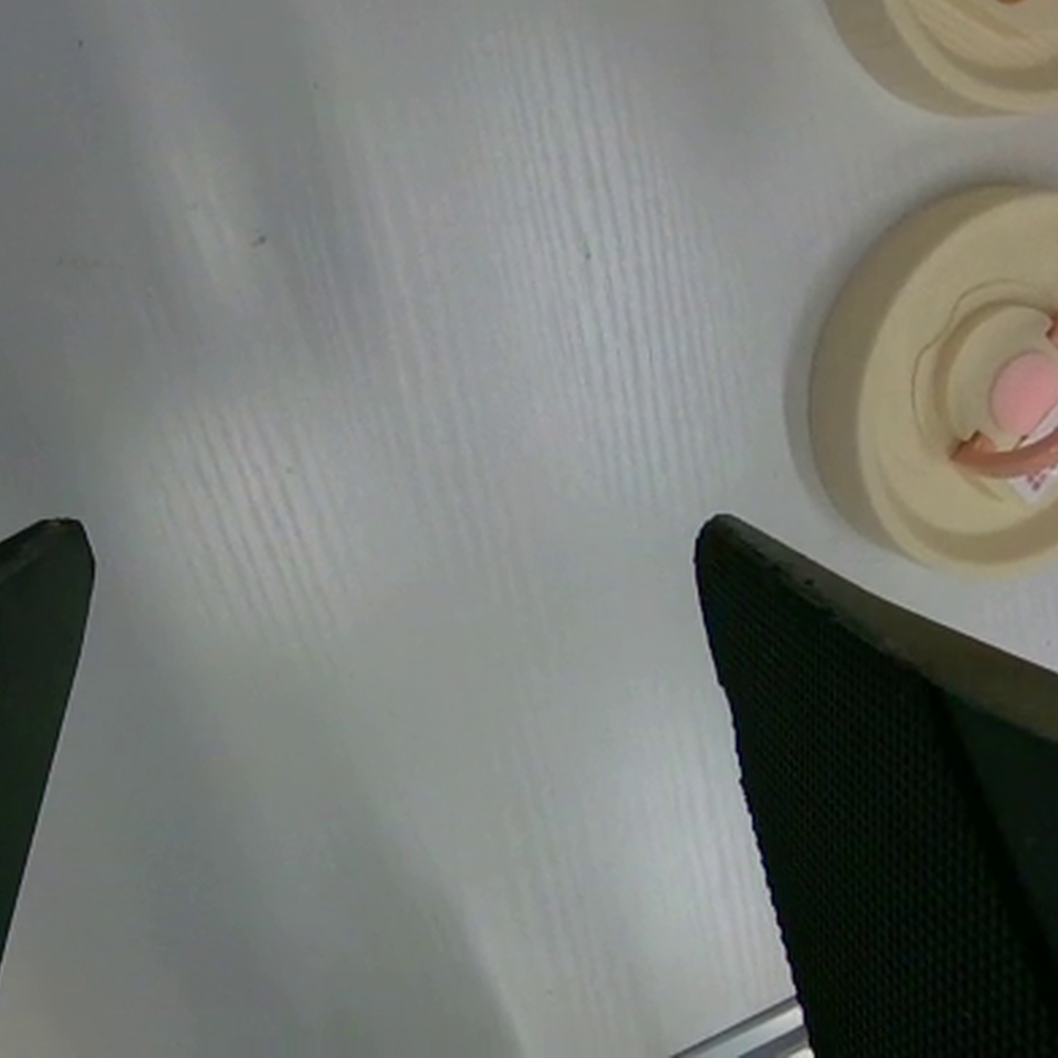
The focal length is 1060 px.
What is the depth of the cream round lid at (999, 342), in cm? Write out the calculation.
Real size ≈ 10.9 cm
Opposite edges: (962, 565), (1025, 191)
Size in the image = √((1025 − 962)² + (565 − 191)²) = 379 px
Distance = focal length × real size ÷ size in the image = 1060 × 10.9 ÷ 379 = 30.5 cm
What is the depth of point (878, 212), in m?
0.296
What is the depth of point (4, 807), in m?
0.119
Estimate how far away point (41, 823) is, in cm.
27.2
